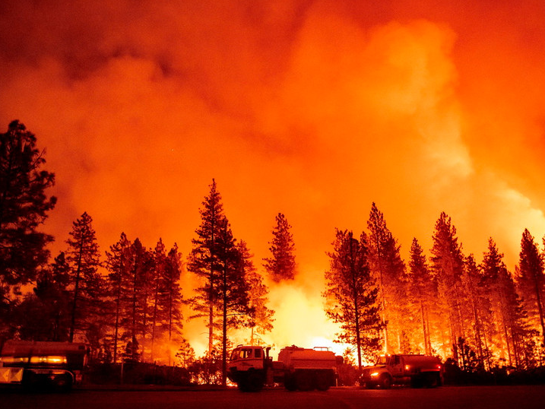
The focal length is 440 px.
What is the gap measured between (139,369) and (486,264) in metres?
60.8

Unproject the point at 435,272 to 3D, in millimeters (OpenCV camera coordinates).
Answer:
(24713, 10356, 65847)

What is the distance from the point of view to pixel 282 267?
63.4 metres

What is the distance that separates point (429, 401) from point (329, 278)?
111 ft

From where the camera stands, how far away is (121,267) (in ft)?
185

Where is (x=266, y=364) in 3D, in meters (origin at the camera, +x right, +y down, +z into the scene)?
(-0.37, 9.85, 26.84)

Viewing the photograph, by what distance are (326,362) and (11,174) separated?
80.0 ft

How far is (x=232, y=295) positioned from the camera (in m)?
40.1

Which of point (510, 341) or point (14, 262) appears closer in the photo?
point (14, 262)

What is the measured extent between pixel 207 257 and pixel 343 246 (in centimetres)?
1376

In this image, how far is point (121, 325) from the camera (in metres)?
55.8

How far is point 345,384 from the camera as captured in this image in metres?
36.1

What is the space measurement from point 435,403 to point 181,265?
55818 millimetres

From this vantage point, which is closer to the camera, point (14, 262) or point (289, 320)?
point (14, 262)

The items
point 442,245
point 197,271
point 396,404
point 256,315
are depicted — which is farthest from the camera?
point 442,245

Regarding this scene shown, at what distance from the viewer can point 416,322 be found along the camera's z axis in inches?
2437

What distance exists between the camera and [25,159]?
30110 millimetres

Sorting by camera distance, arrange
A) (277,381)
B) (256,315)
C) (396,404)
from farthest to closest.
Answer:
1. (256,315)
2. (277,381)
3. (396,404)

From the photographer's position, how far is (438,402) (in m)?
16.9

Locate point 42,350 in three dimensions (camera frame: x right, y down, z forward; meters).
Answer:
(-12.71, 8.04, 24.27)

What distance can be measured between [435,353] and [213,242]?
4104 cm

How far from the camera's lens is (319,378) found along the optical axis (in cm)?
2758
